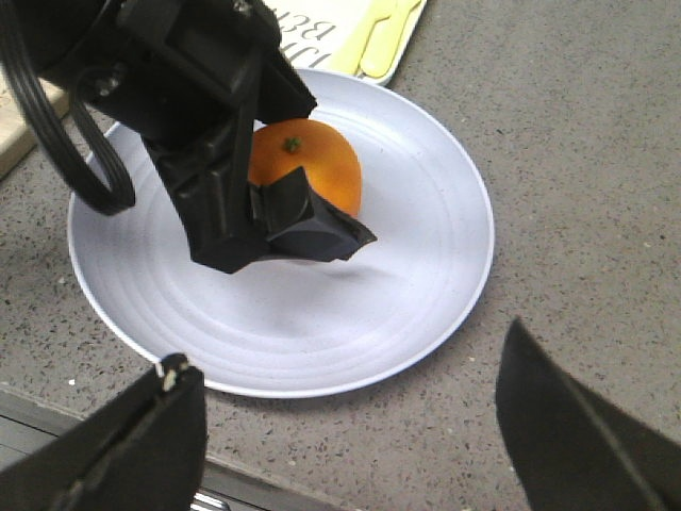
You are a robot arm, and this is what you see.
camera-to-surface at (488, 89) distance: 0.409m
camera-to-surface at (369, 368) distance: 0.247m
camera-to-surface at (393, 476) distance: 0.238m
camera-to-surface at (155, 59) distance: 0.175m
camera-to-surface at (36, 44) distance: 0.161m
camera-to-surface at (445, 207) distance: 0.319m
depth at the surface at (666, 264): 0.325m
